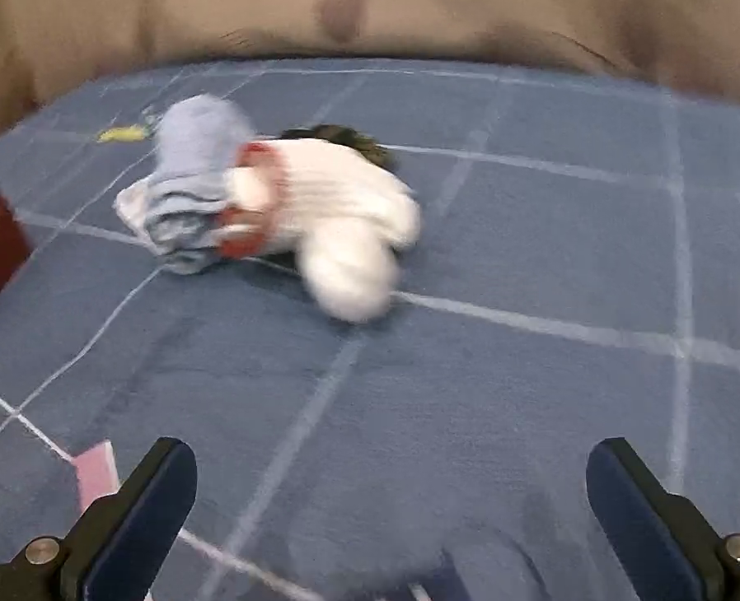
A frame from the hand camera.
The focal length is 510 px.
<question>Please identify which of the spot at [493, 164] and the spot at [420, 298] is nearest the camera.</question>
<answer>The spot at [420, 298], I think.</answer>
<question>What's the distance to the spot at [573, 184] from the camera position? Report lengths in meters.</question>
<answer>0.259 meters, roughly.</answer>
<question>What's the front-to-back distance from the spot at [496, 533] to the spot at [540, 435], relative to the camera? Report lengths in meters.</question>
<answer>Roughly 0.022 meters farther from the camera.</answer>
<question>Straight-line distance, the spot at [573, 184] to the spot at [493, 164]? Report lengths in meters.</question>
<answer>It's about 0.050 meters.</answer>
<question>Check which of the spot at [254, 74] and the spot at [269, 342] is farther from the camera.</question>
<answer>That would be the spot at [254, 74].</answer>
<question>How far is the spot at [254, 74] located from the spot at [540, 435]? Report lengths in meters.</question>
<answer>Around 0.439 meters.</answer>
